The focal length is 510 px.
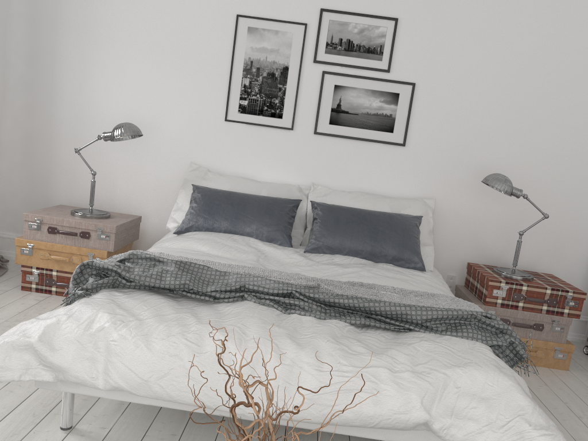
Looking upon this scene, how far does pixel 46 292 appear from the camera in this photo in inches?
140

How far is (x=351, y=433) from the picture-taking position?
1917mm

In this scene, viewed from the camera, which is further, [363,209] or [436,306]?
[363,209]

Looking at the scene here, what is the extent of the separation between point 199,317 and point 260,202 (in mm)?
1603

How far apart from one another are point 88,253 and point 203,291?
1569 millimetres

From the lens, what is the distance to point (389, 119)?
13.0 feet

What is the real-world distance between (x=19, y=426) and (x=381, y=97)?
3154mm

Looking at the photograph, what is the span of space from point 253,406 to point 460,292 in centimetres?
337

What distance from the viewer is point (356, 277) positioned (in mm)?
2880

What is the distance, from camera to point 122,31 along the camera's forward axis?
13.0 feet

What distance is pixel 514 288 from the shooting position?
3.39m

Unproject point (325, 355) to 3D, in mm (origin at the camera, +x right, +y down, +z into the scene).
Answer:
(120, 509, 1923)

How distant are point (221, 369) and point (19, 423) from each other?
0.92 meters

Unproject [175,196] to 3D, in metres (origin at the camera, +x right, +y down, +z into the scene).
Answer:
(-0.96, -0.20, 4.13)

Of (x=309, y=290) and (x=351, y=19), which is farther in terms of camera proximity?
(x=351, y=19)

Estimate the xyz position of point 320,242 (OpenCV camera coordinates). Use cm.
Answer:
(18, 15, 342)

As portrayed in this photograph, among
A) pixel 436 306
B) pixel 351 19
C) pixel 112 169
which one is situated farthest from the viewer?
pixel 112 169

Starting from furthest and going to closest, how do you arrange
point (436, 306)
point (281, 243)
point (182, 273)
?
point (281, 243) → point (436, 306) → point (182, 273)

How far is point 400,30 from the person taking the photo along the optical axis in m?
3.87

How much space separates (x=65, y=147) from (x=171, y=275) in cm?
239

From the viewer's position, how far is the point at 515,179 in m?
3.99

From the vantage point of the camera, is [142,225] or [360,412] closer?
[360,412]

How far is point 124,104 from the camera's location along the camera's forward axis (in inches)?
159
